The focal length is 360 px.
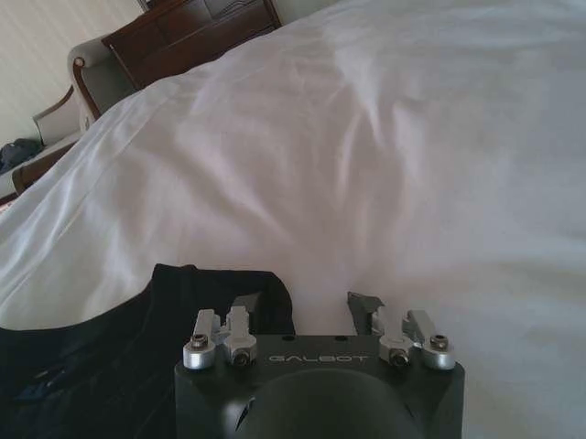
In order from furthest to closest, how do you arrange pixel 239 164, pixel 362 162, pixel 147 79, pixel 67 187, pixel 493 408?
pixel 147 79
pixel 67 187
pixel 239 164
pixel 362 162
pixel 493 408

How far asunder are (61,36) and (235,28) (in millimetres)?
1535

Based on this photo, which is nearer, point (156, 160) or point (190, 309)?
point (190, 309)

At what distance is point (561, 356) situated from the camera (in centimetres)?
13.8

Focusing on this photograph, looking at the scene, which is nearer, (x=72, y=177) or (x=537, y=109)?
(x=537, y=109)

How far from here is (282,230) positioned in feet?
0.870

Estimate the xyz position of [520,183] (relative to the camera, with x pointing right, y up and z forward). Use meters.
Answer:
(0.133, 0.022, 0.205)

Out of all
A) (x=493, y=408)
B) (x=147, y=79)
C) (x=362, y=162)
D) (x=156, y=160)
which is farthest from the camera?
(x=147, y=79)

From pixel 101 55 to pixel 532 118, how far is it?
9.352 ft

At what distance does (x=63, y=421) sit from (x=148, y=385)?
60mm

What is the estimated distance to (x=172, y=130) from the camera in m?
0.613

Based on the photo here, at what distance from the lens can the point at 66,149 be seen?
1316mm

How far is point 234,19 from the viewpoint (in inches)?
94.22

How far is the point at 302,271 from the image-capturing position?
22.9cm

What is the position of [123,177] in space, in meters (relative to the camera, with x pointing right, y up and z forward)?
(-0.235, 0.062, 0.505)

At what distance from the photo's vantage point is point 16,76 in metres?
3.020

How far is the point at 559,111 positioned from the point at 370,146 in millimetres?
130

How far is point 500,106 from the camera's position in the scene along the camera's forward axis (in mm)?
263

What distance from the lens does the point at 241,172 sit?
0.359m

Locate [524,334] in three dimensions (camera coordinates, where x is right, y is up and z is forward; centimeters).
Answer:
(9.9, -4.7, 14.9)

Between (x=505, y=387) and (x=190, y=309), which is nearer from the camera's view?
(x=505, y=387)

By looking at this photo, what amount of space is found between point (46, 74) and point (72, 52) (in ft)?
3.359

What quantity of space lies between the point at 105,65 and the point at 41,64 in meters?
0.917
